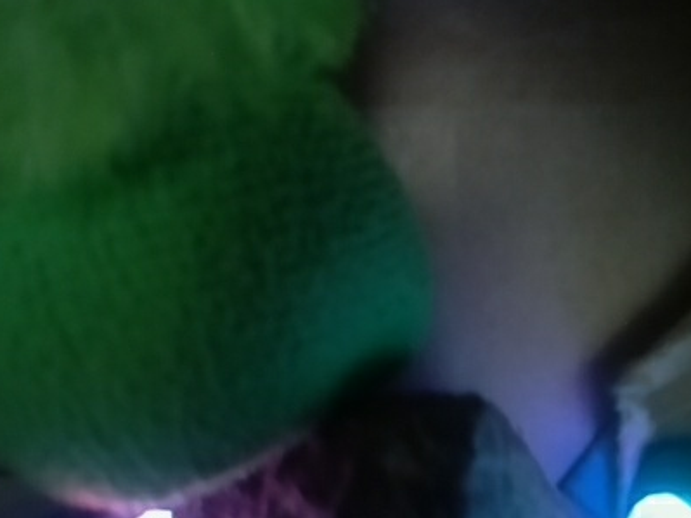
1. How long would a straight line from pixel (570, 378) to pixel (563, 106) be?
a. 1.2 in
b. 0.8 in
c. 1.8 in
a
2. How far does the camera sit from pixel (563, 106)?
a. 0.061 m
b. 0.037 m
a
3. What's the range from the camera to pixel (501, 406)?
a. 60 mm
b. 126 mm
a
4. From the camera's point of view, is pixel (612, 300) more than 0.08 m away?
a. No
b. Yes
a
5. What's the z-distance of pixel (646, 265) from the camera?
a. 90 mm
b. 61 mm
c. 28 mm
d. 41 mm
b
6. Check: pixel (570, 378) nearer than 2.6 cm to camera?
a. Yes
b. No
b
